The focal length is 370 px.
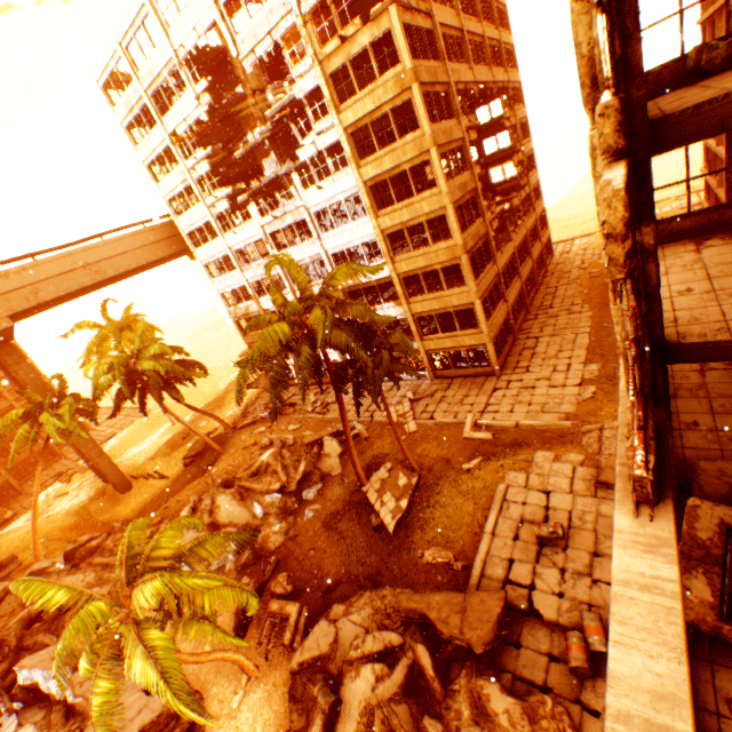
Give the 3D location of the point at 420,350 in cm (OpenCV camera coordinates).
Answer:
(405, -115, 2727)

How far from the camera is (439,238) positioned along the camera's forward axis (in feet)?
87.2

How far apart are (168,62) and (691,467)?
35.0m

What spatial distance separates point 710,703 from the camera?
4.28m

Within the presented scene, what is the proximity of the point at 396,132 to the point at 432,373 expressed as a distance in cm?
1590

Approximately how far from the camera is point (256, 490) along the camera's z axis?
70.9 ft

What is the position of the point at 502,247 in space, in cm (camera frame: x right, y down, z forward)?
(1039, -900, 2783)

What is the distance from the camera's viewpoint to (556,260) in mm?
40750

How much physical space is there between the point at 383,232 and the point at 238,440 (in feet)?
66.3

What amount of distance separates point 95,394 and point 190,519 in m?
23.5

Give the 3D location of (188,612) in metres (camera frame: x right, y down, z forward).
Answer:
(-4.51, 6.25, 9.28)

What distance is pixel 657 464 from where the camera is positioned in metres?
3.76

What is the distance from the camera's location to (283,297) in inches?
630

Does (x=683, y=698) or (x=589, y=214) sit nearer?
(x=683, y=698)

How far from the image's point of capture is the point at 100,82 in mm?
29234

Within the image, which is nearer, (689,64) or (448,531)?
(689,64)

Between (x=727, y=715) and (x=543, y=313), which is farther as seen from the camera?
(x=543, y=313)

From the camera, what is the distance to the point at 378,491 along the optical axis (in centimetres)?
1941

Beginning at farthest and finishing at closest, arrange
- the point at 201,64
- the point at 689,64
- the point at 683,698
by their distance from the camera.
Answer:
1. the point at 201,64
2. the point at 689,64
3. the point at 683,698

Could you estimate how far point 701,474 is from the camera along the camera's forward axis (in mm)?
6430

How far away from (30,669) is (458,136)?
33702 mm

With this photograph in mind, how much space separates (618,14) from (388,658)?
15.2m

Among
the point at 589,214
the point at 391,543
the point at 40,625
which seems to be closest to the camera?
the point at 391,543
